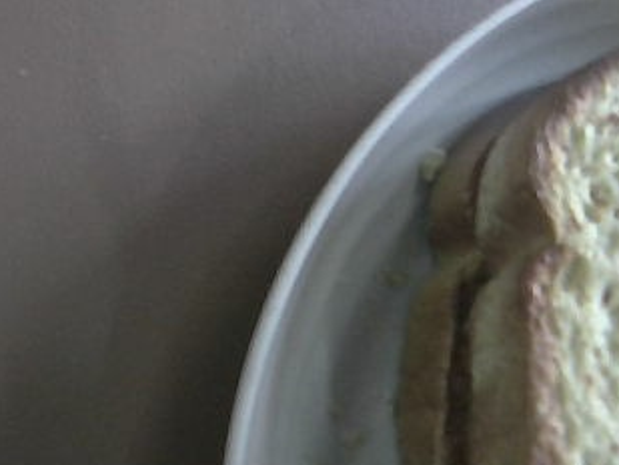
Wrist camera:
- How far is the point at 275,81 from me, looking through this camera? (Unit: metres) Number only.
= 0.165
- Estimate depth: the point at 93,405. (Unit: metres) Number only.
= 0.155
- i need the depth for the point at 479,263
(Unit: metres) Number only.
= 0.149
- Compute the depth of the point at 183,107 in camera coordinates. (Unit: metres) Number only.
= 0.159
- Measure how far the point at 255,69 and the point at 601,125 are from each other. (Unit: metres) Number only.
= 0.057
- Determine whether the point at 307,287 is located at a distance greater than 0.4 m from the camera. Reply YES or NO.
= NO
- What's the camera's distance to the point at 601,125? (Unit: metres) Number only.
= 0.144
